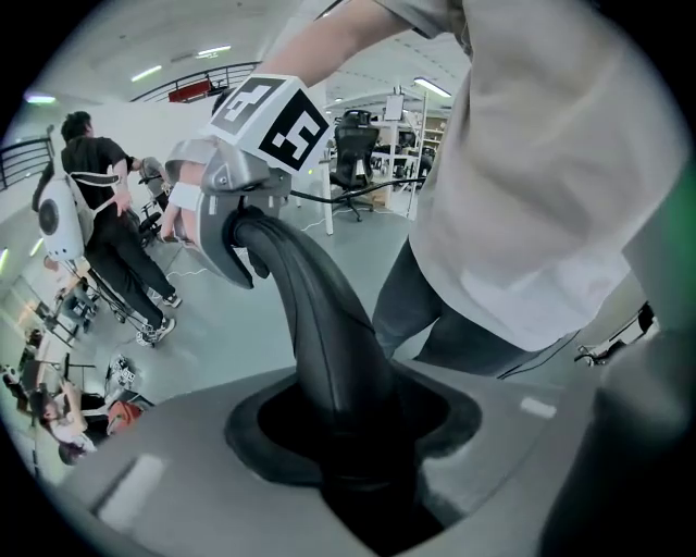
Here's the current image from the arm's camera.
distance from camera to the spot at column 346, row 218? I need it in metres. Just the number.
2.01

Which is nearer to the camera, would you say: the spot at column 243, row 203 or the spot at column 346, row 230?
spot at column 243, row 203

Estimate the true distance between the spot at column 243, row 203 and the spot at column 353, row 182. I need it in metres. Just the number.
1.81

